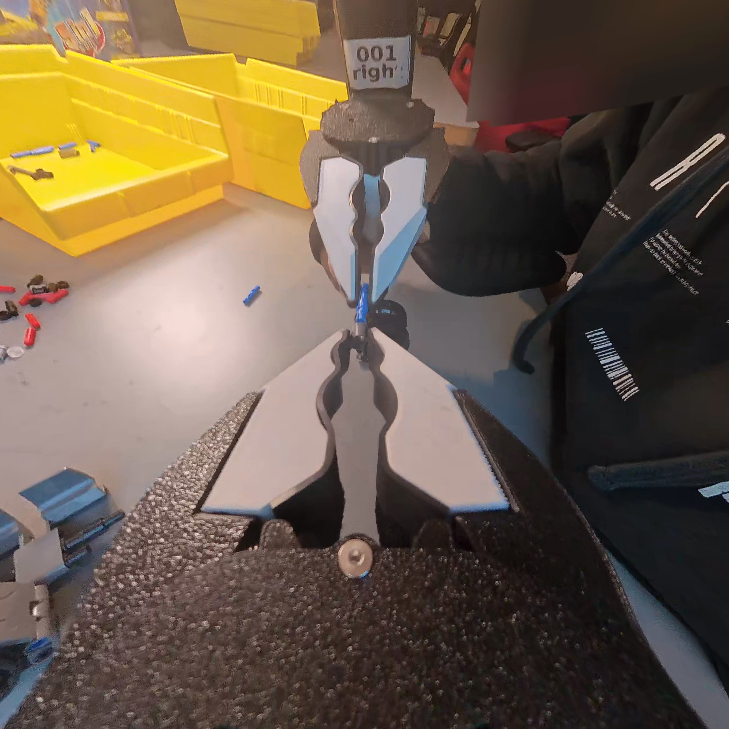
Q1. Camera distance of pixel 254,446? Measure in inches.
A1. 3.1

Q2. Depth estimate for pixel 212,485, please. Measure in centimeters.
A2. 6.8

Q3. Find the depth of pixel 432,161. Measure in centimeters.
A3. 18.2

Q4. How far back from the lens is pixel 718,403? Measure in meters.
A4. 0.143

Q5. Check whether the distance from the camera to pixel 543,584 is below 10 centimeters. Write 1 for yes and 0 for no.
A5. 1

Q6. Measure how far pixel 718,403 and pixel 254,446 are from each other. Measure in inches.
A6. 8.0

